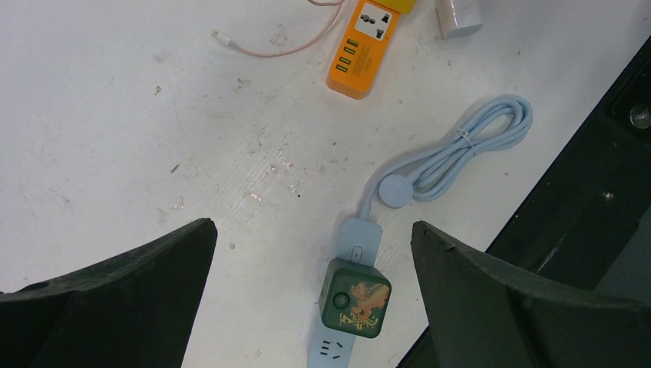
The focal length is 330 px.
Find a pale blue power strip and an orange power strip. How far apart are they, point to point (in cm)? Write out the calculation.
Pale blue power strip: at (437, 164), depth ~ 37.4 cm
Orange power strip: at (374, 21), depth ~ 36.1 cm
Difference across the image ~ 17.2 cm
Depth difference = 37.4 - 36.1 = 1.3 cm
Total distance = sqrt(difference across the image**2 + depth difference**2) = sqrt(17.2**2 + 1.3**2) = 17.2 cm
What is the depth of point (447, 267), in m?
0.10
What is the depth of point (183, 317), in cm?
11.7
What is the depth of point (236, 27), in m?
0.39
